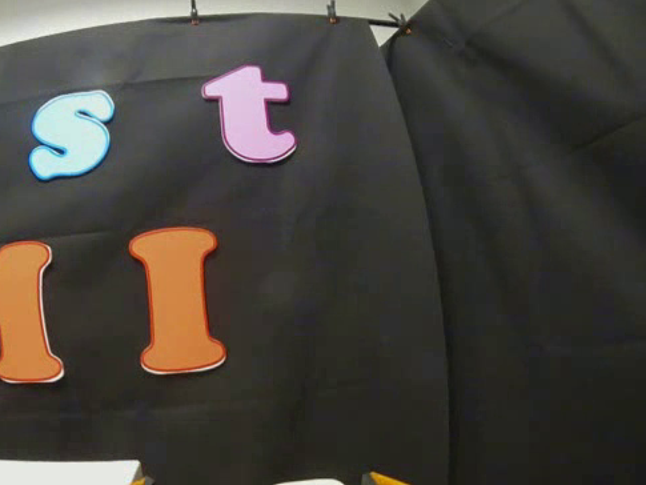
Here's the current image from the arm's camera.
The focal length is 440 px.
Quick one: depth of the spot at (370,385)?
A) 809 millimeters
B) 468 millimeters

A)

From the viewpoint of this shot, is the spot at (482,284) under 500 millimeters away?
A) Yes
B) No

B)

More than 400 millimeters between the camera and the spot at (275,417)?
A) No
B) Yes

B)

